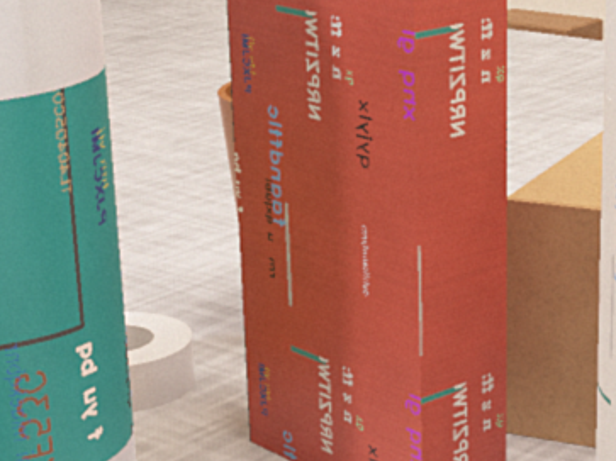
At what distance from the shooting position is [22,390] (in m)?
0.517

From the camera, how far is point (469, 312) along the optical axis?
57.2cm

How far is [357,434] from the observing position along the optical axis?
1.960 feet

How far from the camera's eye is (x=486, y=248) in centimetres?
57.1

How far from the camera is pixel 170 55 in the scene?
1.320m

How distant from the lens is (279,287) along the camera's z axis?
2.016 ft

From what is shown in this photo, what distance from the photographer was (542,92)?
1.171 m

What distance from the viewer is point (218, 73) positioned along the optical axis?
125.4 centimetres
